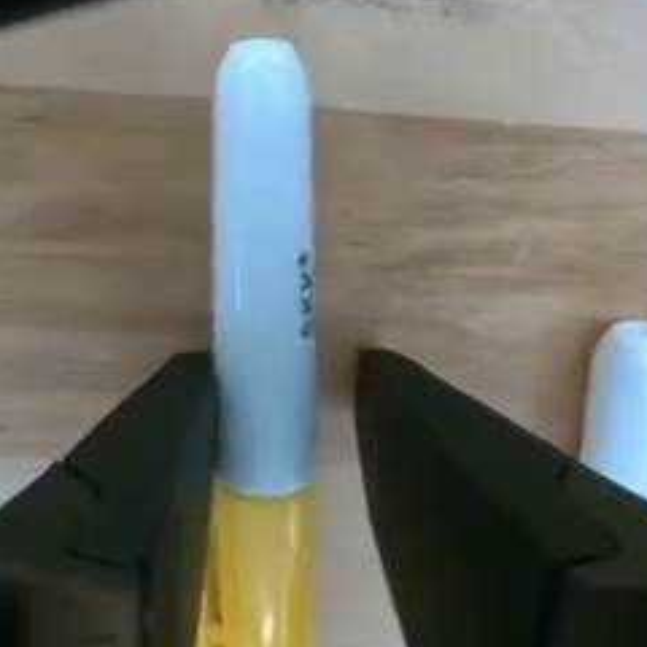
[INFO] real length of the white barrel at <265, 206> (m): 0.051
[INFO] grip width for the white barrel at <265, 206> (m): 0.011
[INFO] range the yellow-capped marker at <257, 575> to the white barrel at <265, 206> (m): 0.044
